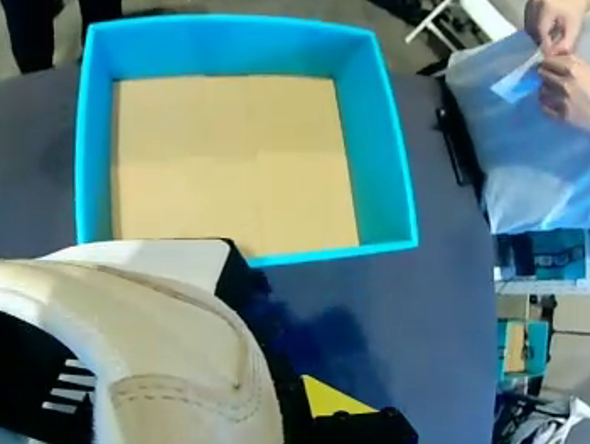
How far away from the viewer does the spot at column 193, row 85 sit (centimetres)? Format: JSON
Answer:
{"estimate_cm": 49.3}
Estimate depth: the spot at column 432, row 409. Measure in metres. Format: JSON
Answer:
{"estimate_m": 0.544}
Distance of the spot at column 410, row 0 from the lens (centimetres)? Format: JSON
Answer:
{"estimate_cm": 166.9}
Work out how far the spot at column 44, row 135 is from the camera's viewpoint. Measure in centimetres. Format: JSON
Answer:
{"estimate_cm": 41.6}
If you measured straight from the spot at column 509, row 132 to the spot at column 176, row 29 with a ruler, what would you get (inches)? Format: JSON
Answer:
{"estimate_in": 21.7}
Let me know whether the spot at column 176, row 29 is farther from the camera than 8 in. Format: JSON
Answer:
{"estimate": true}
